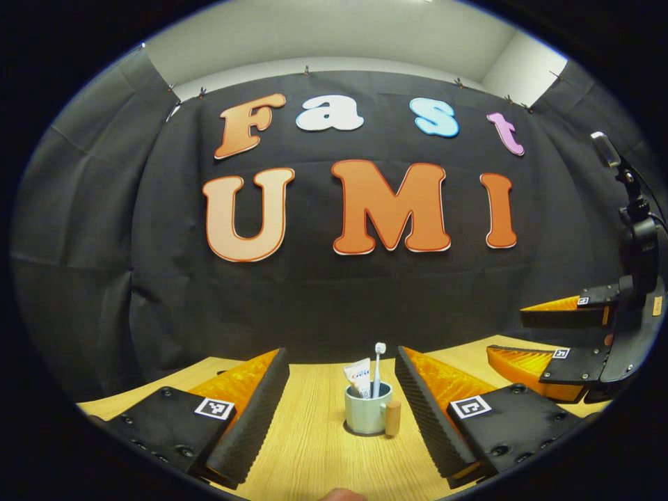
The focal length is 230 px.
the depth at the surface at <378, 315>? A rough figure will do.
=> ~64 cm
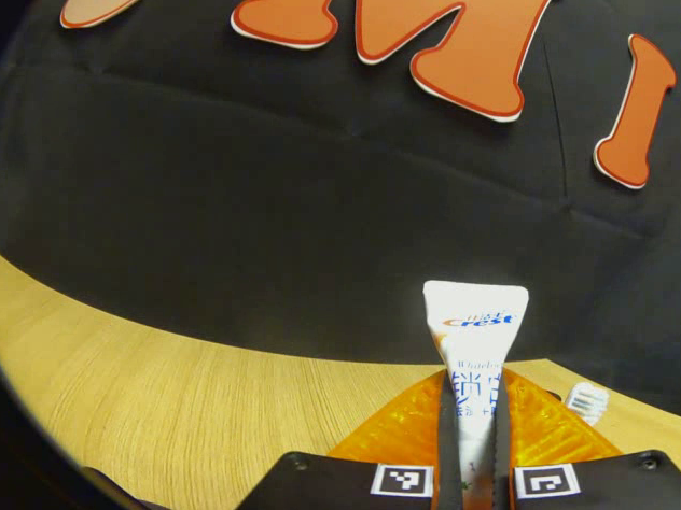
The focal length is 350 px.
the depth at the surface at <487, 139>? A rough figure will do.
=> ~37 cm
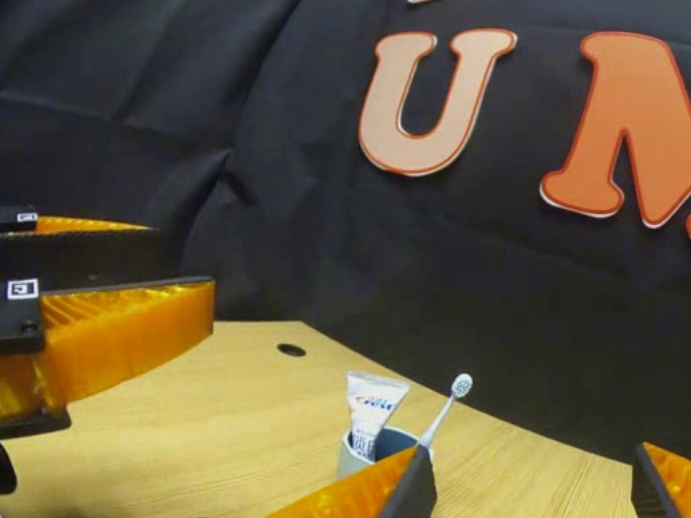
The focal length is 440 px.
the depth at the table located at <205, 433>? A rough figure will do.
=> ~49 cm
